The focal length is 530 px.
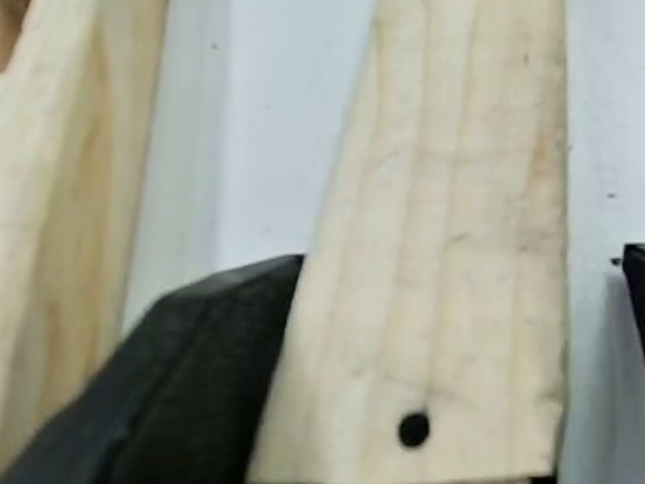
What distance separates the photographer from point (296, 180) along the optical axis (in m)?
0.12

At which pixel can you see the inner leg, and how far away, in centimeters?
(446,130), 8.7 centimeters

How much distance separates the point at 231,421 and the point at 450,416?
0.092 ft

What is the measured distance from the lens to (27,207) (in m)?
0.09

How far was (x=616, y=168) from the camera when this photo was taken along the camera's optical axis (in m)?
0.10

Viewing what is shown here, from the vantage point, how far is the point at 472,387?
6.4 cm

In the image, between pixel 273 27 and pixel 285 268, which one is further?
pixel 273 27

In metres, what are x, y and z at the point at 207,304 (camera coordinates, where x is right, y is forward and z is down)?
(-0.015, 0.074, 0.008)

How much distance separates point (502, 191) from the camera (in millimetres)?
78

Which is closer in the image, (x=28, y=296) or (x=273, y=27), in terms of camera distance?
(x=28, y=296)

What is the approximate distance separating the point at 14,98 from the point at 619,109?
0.386 ft

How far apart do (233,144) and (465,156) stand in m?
0.06

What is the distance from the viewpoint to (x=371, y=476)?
62mm

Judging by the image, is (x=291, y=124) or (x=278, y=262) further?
(x=291, y=124)

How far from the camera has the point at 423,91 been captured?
93mm

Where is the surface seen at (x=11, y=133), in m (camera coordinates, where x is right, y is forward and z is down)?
(-0.052, 0.104, -0.019)

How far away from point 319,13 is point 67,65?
0.06m

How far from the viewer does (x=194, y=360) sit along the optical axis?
6.7cm

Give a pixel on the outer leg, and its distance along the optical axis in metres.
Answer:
(9, 112), 0.107 metres
